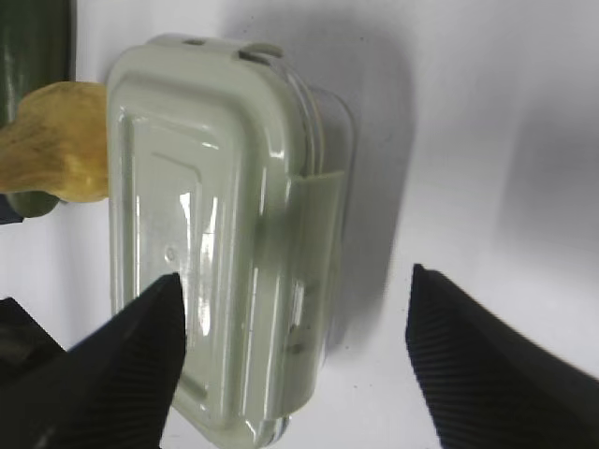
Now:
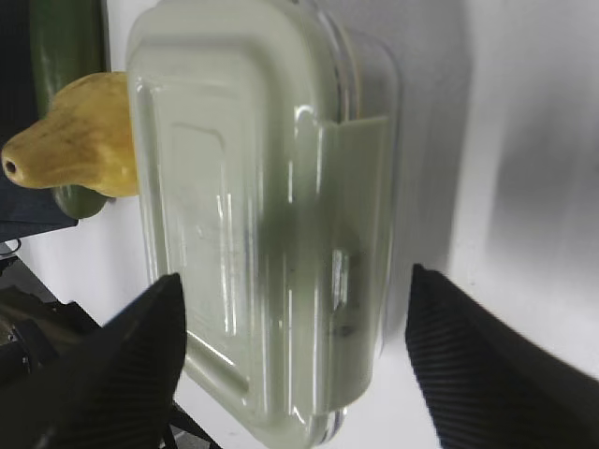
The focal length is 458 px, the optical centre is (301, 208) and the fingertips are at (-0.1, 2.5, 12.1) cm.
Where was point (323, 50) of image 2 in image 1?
[296, 115]
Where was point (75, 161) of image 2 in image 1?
[41, 169]
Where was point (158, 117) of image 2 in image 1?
[138, 144]
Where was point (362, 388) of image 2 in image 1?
[306, 398]
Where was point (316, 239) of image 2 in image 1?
[278, 270]
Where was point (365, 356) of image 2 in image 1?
[310, 371]
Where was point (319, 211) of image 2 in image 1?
[284, 248]
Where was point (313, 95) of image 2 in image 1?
[285, 153]
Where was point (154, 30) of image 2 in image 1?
[141, 67]
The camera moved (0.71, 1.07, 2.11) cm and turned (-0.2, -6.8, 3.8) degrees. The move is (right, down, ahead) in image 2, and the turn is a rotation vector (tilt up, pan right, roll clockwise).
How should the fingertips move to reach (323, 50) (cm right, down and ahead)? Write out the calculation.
In image 1: (296, 115)
Lens distortion: small
Without the rotation = (296, 115) rotated by (0.2, 6.8, -3.8) degrees = (344, 112)
Disparity in y = 112 - 50 = 62 px
Pixels from centre = 112 - 208 = -96 px
Depth = (focal length * move down - pixels from centre * move ahead) / disparity = (458 * 1.07 - (-96) * 2.11) / 62 = (490.06 - (-202.56)) / 62 = 692.62 / 62 = 11.2 cm
Right of the camera = (x - centre x) * depth / focal length = (323 - 301) * 11.2 / 458 = 0.5 cm
Down from the camera = (y - centre y) * depth / focal length = (50 - 208) * 11.2 / 458 = -3.9 cm
From the fingertips = (right, down, depth) - fingertips = (0.5, -3.9, 11.2) - (-0.1, 2.5, 12.1) = (0.6, -6.4, -0.9) cm
Between the fingers? no
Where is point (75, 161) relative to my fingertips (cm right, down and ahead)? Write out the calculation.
In image 1: (41, 169)
Lens distortion: small
Without the rotation = (41, 169) rotated by (0.2, 6.8, -3.8) degrees = (107, 184)
Disparity in x = 107 - 75 = 32 px
Pixels from centre = 107 - 301 = -194 px
Depth = (focal length * move right - pixels from centre * move ahead) / disparity = (458 * 0.71 - (-194) * 2.11) / 32 = (325.18 - (-409.34)) / 32 = 734.52 / 32 = 23.0 cm
Right of the camera = (x - centre x) * depth / focal length = (75 - 301) * 23.0 / 458 = -11.3 cm
Down from the camera = (y - centre y) * depth / focal length = (161 - 208) * 23.0 / 458 = -2.4 cm
From the fingertips = (right, down, depth) - fingertips = (-11.3, -2.4, 23.0) - (-0.1, 2.5, 12.1) = (-11.2, -4.9, 10.9) cm
Between the fingers? no
